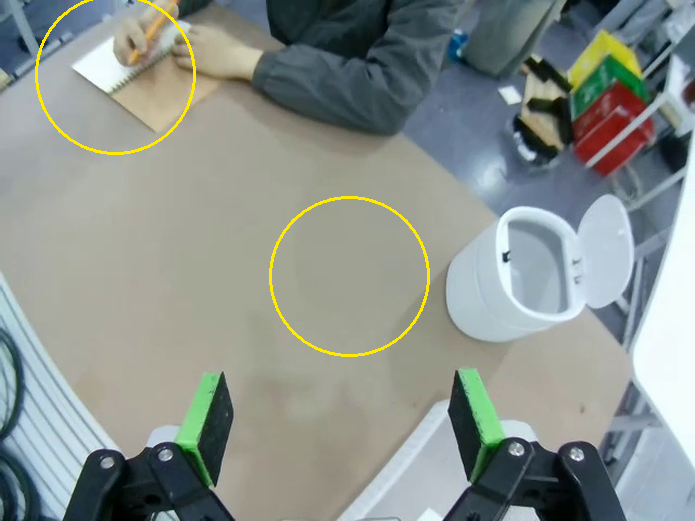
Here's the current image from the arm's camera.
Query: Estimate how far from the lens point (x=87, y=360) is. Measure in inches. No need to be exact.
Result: approx. 16 in
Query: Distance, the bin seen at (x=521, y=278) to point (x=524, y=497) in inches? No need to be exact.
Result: approx. 19 in
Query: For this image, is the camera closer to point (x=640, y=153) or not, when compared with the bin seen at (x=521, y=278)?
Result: nope
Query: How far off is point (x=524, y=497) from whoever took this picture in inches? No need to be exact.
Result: approx. 3 in
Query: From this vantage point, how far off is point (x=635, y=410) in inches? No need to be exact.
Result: approx. 59 in
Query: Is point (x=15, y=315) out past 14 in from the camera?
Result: yep
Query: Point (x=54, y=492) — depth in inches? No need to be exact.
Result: approx. 17 in
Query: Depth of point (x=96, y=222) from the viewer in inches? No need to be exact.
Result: approx. 18 in
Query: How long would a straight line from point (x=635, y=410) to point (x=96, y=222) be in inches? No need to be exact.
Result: approx. 86 in
